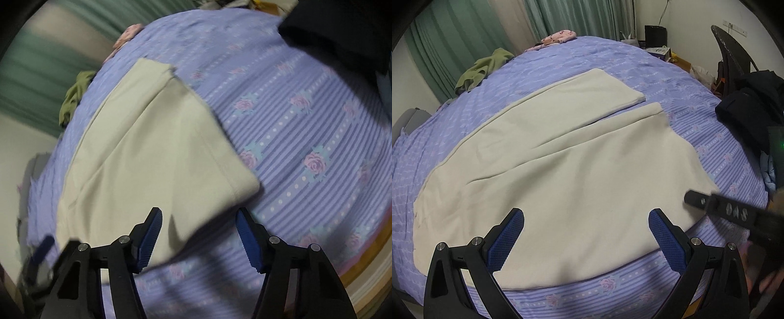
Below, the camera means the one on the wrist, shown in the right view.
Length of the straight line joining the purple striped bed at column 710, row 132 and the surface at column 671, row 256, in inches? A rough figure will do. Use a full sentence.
Going straight from the purple striped bed at column 710, row 132 to the surface at column 671, row 256 covers 12 in.

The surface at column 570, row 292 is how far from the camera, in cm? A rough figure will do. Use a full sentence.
Looking through the camera, the surface at column 570, row 292 is about 15 cm away.

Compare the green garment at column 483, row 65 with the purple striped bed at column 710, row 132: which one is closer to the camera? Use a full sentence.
Weighing the green garment at column 483, row 65 against the purple striped bed at column 710, row 132 for camera distance, the nearer is the purple striped bed.

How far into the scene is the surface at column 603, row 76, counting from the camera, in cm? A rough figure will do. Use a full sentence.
The distance from the camera to the surface at column 603, row 76 is 40 cm.

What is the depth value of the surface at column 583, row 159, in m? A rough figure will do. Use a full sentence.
The surface at column 583, row 159 sits 0.24 m from the camera.

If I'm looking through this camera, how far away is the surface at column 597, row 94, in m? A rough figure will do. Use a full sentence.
Measured from the camera, the surface at column 597, row 94 is 0.35 m away.

